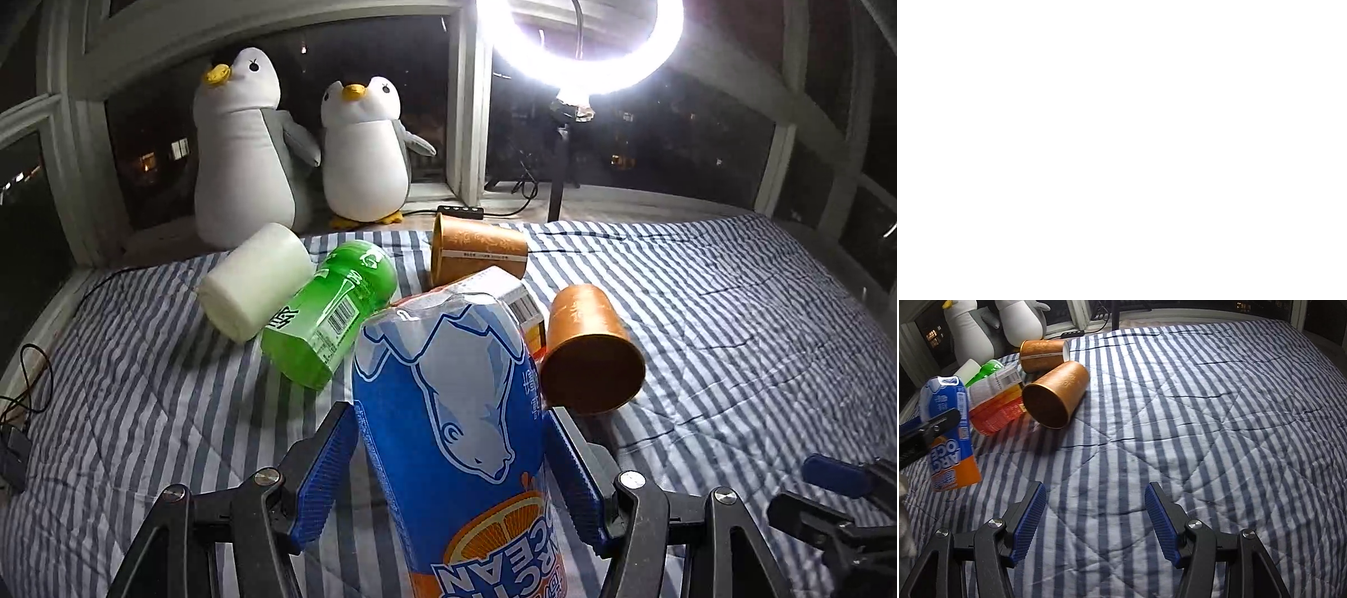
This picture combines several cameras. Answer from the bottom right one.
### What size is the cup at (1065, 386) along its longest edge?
9.8 centimetres

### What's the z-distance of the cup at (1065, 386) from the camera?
23.4 centimetres

